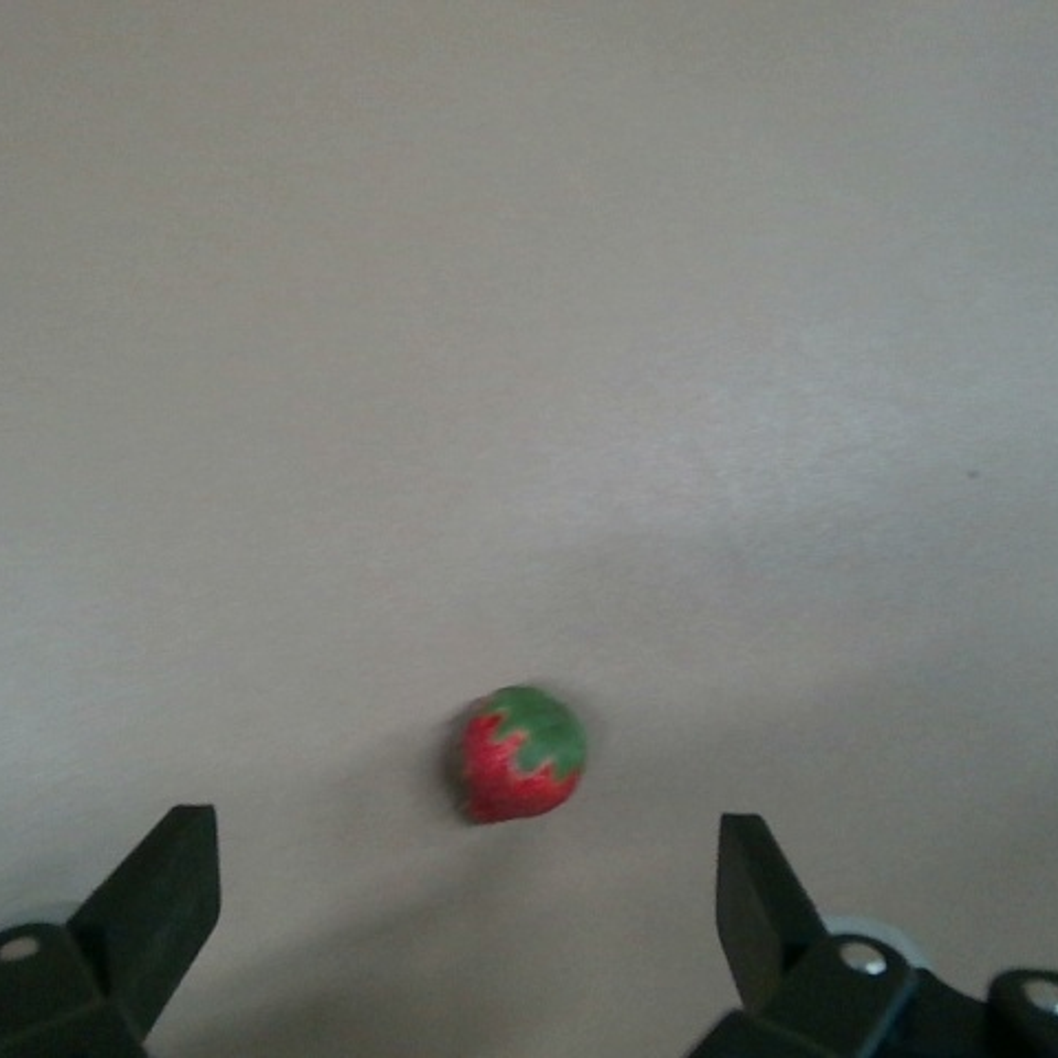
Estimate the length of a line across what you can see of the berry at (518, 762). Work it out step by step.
True span ≈ 3.1 cm
Opposite edges: (506, 688), (527, 816)
Apparent span = √((527 − 506)² + (816 − 688)²) = 130 px
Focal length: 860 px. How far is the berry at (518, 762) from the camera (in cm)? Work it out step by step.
Depth = focal length × true span ÷ apparent span = 860 × 3.1 ÷ 130 = 20.5 cm
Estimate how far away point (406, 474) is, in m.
0.234
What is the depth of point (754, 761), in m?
0.238
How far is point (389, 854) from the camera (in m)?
0.219
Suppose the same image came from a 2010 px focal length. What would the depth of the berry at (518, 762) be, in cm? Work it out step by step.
Depth = focal length × true span ÷ apparent span = 2010 × 3.1 ÷ 130 = 47.9 cm
